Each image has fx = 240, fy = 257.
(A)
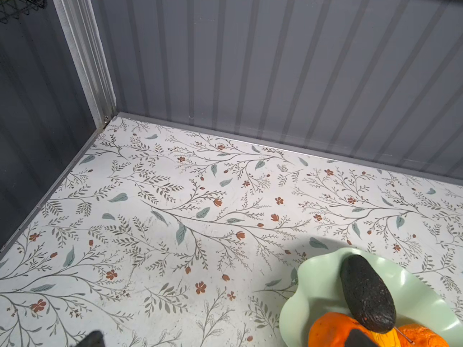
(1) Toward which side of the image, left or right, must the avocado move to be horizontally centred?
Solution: left
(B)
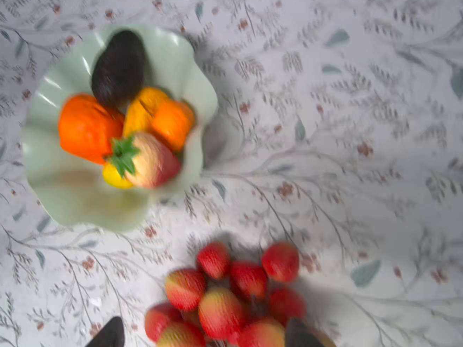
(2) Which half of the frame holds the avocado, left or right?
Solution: left
